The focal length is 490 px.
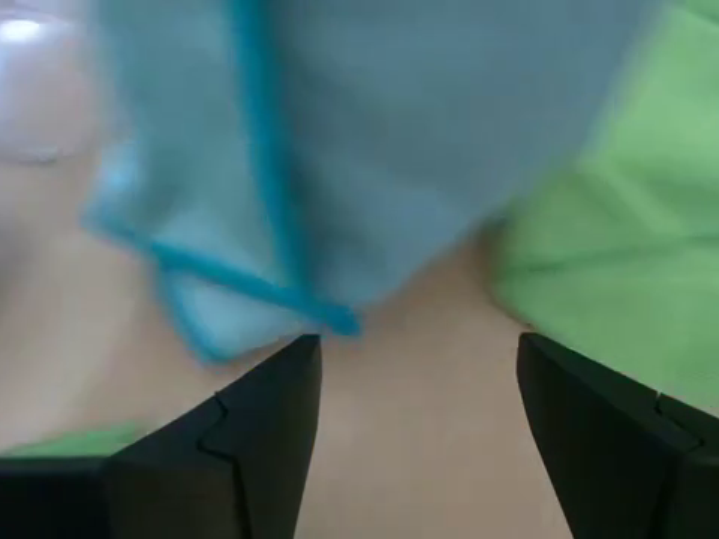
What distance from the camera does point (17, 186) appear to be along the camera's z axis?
21.3 cm

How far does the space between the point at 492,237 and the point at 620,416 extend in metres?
0.149

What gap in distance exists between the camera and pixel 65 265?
196mm

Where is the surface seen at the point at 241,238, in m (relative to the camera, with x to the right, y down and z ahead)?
(-0.038, -0.010, 0.161)

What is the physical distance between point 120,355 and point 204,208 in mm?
66

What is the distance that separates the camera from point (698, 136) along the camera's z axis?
23.5cm

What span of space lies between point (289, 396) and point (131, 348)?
0.414 ft

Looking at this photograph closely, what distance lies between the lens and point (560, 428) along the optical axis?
0.085 metres

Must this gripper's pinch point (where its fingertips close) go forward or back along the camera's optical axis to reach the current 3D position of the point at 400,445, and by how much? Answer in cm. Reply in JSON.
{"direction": "forward", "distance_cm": 6.2}

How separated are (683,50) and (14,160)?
353mm

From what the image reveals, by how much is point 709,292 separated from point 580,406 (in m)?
0.156

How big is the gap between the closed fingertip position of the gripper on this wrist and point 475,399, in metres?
0.083

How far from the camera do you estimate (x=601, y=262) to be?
0.663 feet

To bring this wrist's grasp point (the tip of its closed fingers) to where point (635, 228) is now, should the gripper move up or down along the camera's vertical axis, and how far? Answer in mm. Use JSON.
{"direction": "up", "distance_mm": 39}

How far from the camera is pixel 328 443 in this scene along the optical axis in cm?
17.0

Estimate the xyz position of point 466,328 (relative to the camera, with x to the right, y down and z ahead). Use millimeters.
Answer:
(44, 24, 195)

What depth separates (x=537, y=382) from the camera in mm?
94

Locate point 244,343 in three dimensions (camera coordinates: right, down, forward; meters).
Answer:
(-0.040, 0.026, 0.174)

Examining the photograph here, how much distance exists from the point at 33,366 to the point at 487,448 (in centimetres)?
16.6

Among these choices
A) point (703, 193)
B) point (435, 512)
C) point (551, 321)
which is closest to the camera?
point (435, 512)

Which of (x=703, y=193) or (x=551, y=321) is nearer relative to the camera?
(x=551, y=321)

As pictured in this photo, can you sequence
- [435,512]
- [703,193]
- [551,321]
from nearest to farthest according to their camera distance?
[435,512] → [551,321] → [703,193]

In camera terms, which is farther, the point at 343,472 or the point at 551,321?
the point at 551,321

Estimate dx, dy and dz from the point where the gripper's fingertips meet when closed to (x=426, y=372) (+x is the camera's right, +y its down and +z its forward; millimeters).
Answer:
(11, 19, 76)

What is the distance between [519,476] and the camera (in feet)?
0.552

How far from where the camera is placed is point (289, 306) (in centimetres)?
16.6

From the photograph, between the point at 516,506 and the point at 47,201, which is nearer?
the point at 516,506
